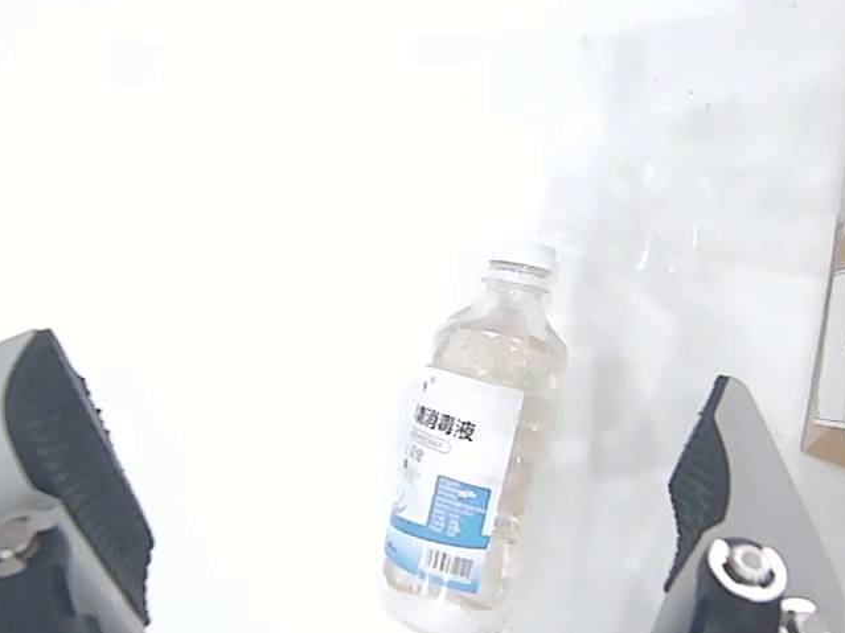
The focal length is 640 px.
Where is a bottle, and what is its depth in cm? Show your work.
Location: (479, 440)
Opposite edges: (411, 423), (544, 453)
Apparent size = √((544 − 411)² + (453 − 423)²) = 136 px
True size ≈ 6.1 cm
Distance = focal length × true size ÷ apparent size = 640 × 6.1 ÷ 136 = 28.7 cm
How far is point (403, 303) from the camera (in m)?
0.339
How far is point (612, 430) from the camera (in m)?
0.329
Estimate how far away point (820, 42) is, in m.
0.312
